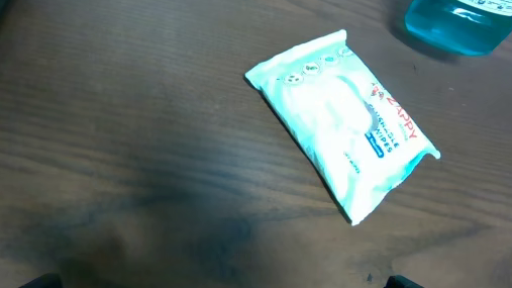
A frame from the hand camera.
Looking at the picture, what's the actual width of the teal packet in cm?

roughly 6.4 cm

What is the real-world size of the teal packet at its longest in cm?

roughly 12.2 cm

